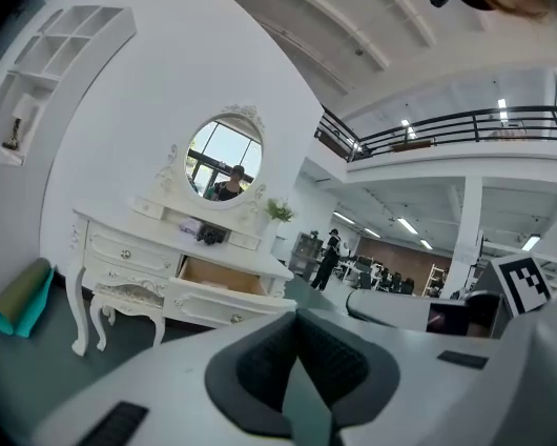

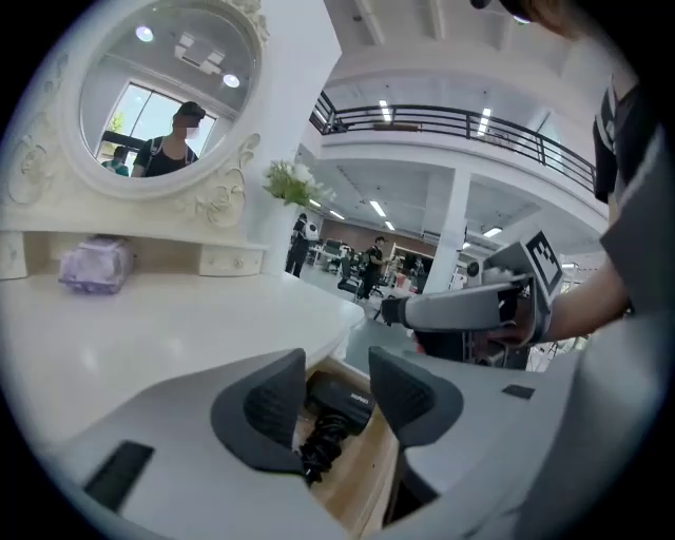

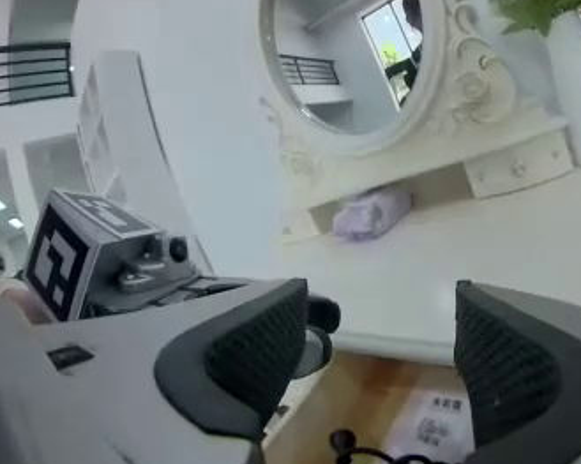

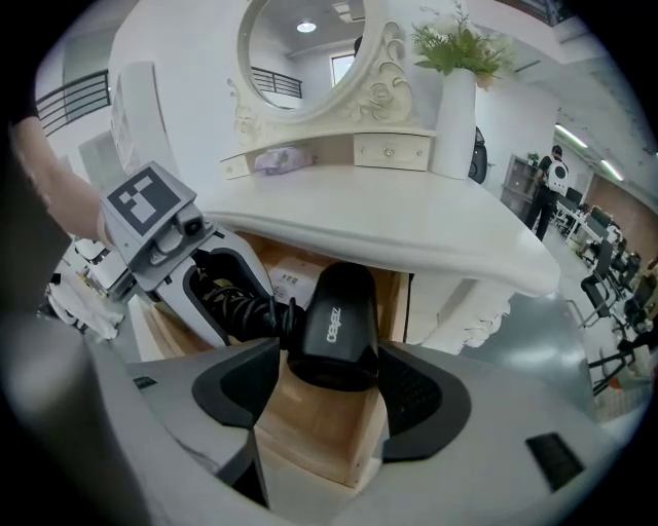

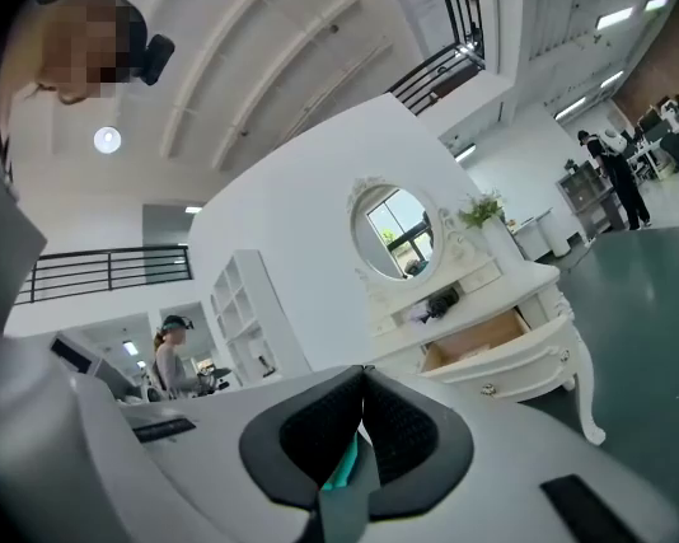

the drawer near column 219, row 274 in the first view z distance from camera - 64.7 centimeters
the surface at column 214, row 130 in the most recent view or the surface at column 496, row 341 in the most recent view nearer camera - the surface at column 496, row 341 in the most recent view
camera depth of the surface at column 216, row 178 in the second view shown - 33.2 centimeters
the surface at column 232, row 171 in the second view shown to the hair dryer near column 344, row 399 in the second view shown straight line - 58.5 centimeters
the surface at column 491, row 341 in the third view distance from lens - 6.7 centimeters
